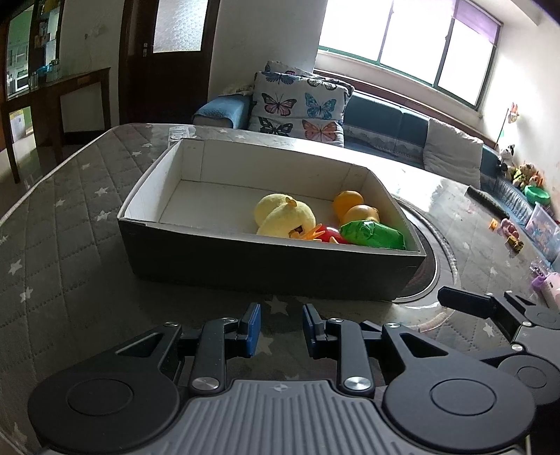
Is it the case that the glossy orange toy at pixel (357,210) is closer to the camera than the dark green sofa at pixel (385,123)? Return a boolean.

True

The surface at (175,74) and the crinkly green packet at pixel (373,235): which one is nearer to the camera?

crinkly green packet at pixel (373,235)

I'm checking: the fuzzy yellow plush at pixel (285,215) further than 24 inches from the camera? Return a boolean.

False

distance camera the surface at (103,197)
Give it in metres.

0.312

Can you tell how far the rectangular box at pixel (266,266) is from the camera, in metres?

0.213

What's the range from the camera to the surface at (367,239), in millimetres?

236

